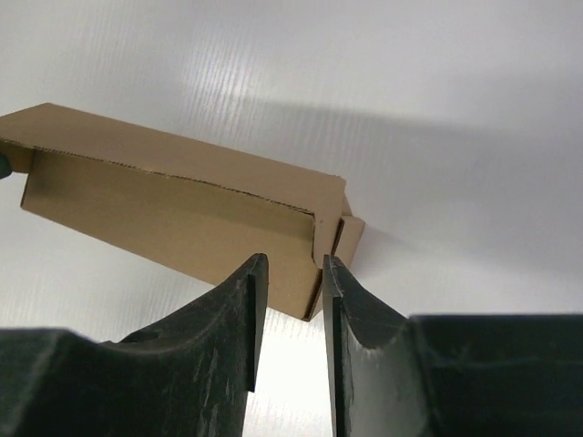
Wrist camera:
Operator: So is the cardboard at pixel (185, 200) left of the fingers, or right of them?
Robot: left
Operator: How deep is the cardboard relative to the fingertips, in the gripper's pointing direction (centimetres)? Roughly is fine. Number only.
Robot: 5
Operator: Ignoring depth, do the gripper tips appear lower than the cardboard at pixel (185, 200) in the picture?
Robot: yes
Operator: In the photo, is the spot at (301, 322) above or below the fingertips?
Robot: below
